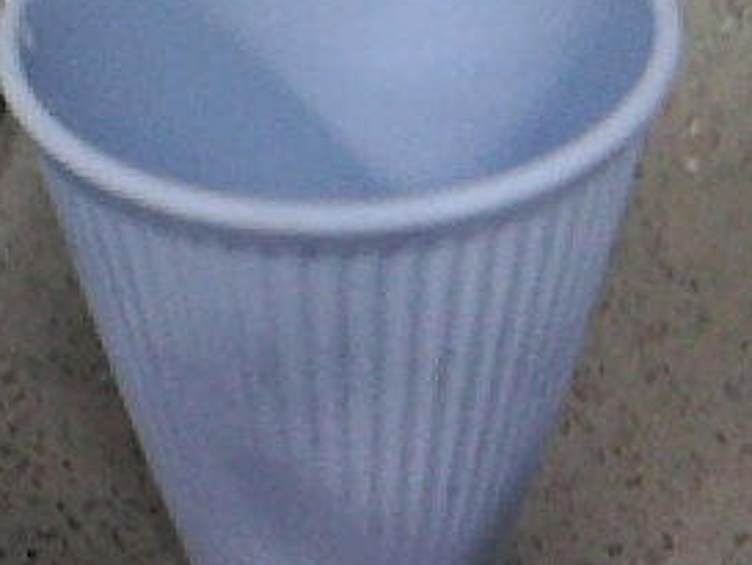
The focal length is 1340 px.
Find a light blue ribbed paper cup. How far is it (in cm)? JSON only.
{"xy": [334, 95], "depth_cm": 21.6}
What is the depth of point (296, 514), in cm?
18.2
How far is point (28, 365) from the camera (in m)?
0.268
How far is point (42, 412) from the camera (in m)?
0.259
